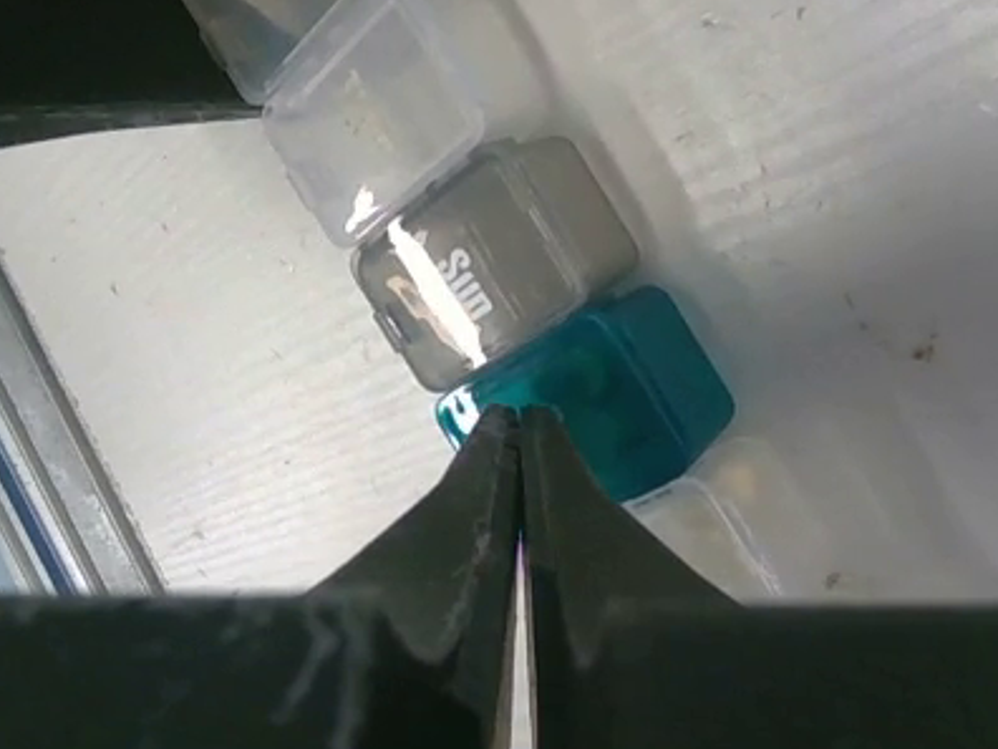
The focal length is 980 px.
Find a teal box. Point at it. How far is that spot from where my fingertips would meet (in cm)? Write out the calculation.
Where the fingertips would meet: pixel (523, 426), depth ≈ 14.9 cm
Teal box: pixel (621, 379), depth ≈ 14.3 cm
Forward = object depth − fingertip depth = 14.3 − 14.9 = -0.6 cm
Right of the fingertips ≈ 1.4 cm
Down from the fingertips ≈ -0.8 cm
Distance = √(forward² + right² + down²) = √((-0.6)² + 1.4² + (-0.8)²) = 1.7 cm
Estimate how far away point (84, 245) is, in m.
0.243
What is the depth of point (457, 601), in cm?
7.6
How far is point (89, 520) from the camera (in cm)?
28.9
